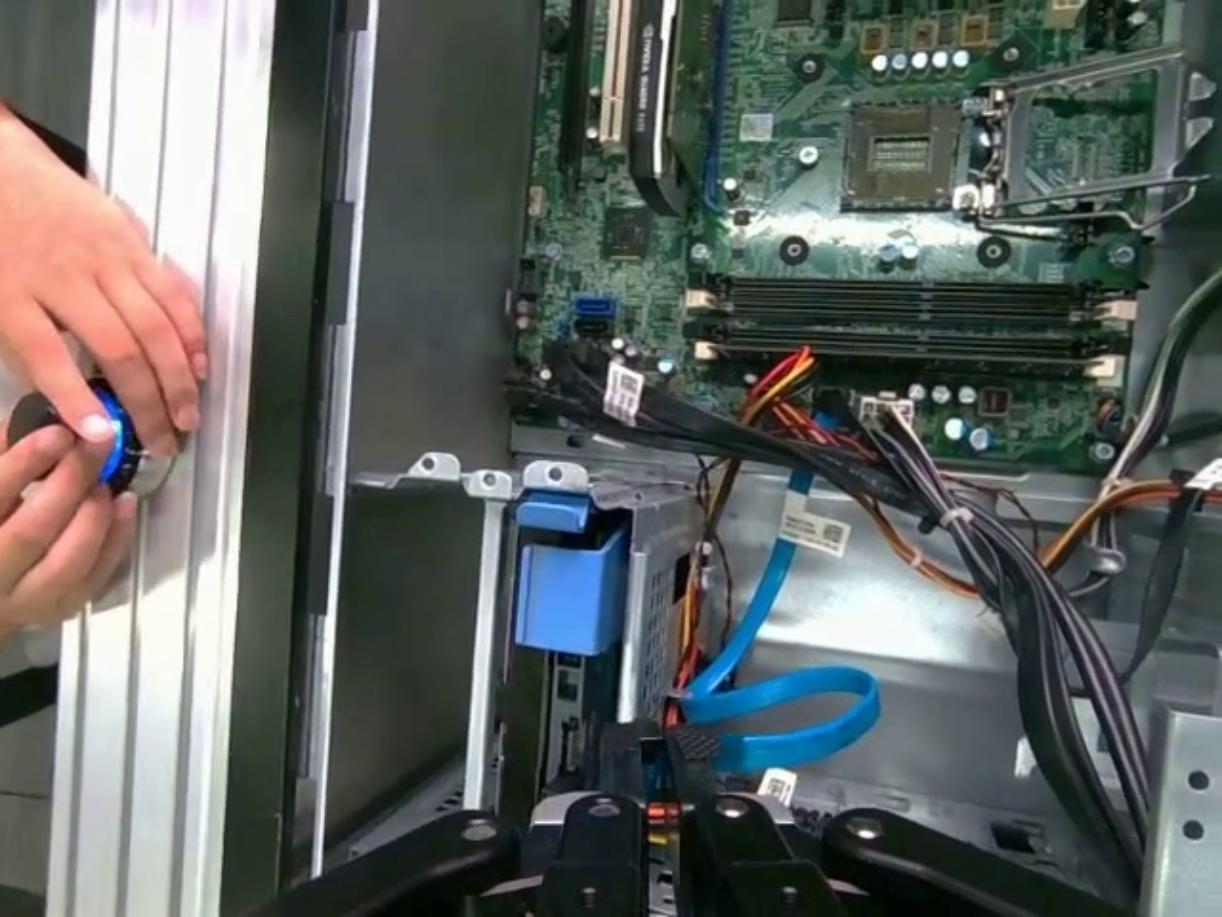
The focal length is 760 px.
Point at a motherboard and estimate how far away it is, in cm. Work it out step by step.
Location: (919, 191)
Endpoints: (527, 224), (1148, 237)
Size in pixels = √((1148 - 527)² + (237 - 224)²) = 621 px
Physical size ≈ 24.4 cm
Depth = focal length × physical size / size in pixels = 760 × 24.4 / 621 = 29.9 cm
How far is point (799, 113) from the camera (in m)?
0.308
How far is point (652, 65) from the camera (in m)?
0.256
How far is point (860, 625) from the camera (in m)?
0.319
